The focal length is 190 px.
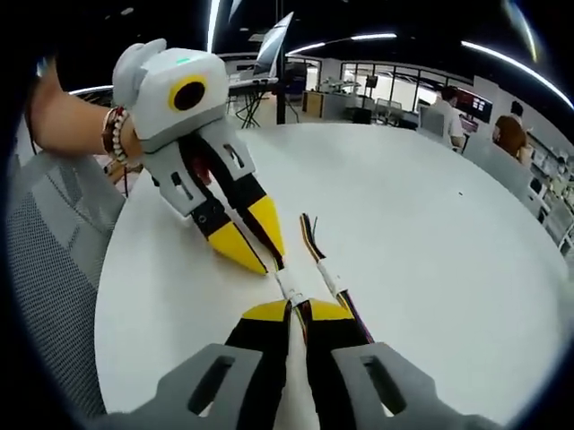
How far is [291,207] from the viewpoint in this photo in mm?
219

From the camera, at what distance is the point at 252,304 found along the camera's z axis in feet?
0.416

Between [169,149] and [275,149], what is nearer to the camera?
[169,149]

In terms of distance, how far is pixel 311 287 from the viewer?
14.1 centimetres

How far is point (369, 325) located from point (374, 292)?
30mm

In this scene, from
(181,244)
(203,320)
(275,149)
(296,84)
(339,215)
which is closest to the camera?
(203,320)

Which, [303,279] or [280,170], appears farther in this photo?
[280,170]

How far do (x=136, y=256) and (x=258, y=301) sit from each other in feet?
0.467

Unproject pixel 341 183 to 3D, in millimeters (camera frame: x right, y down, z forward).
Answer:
(69, -51, 269)

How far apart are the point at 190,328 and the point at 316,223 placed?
0.154m

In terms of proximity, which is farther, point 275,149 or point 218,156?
point 275,149

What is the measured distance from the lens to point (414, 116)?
326.4 centimetres

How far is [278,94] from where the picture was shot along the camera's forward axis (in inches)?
24.07

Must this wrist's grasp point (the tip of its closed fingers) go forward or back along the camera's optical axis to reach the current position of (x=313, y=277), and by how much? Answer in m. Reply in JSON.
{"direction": "forward", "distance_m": 0.020}

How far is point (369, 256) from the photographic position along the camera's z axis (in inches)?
6.49

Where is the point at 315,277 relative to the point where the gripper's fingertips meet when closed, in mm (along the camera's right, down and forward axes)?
(6, -8, 20)

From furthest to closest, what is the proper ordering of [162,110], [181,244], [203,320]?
[181,244] > [203,320] > [162,110]

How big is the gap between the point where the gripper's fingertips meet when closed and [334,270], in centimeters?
3.5

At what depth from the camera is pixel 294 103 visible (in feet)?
16.673

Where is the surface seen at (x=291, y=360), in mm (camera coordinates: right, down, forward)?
(-2, 90, 96)

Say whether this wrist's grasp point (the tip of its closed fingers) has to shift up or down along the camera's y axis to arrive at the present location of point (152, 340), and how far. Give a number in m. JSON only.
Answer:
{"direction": "down", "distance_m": 0.036}

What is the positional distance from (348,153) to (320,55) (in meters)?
6.964

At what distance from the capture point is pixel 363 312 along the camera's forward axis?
123 millimetres

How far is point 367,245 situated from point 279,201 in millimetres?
114

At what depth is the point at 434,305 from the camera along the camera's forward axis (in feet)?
0.393

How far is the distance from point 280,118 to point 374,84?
4370mm

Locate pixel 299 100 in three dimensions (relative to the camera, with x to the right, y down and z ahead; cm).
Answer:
(15.3, -364.6, 508.1)
